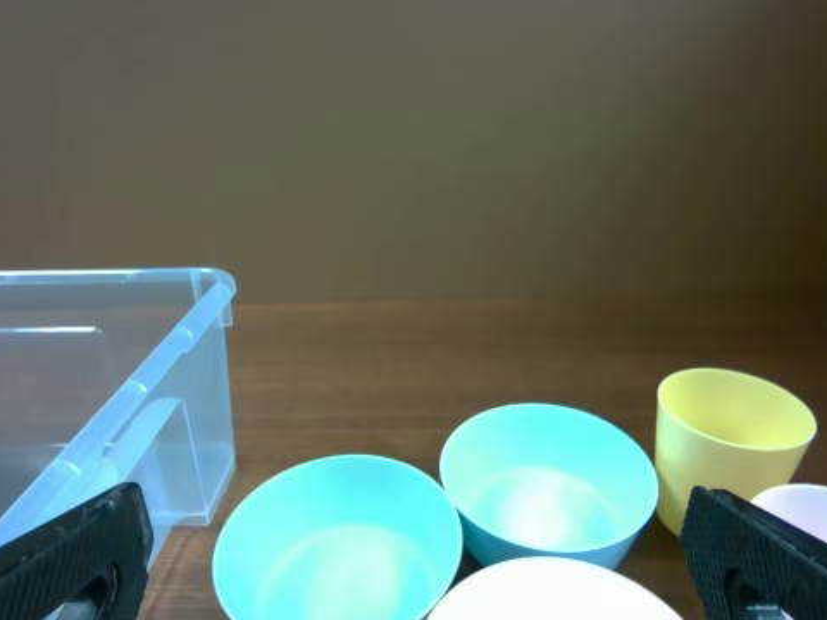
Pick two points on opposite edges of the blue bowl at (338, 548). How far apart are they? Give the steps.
Actual size ≈ 11.8 cm
Edge pixels: (219, 537), (460, 537)
Size in pixels = 460 − 219 = 241 px
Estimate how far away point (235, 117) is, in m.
0.548
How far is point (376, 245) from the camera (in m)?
0.613
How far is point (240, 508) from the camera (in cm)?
28.4
